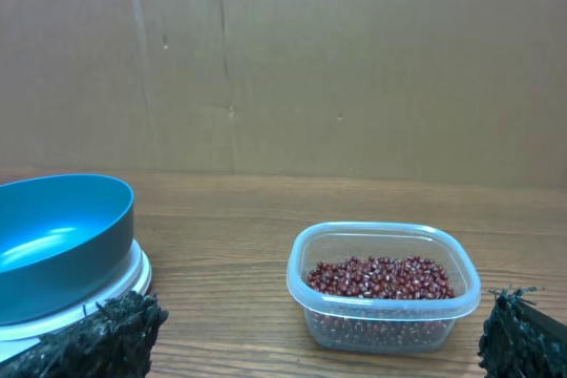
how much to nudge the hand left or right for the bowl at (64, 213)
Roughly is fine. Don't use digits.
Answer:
Eleven inches left.
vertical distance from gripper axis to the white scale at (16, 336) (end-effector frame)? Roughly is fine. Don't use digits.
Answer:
Six inches down.
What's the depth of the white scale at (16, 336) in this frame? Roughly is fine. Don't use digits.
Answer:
Ten inches.
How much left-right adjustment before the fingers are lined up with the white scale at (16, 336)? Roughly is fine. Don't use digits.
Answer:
Nine inches left.
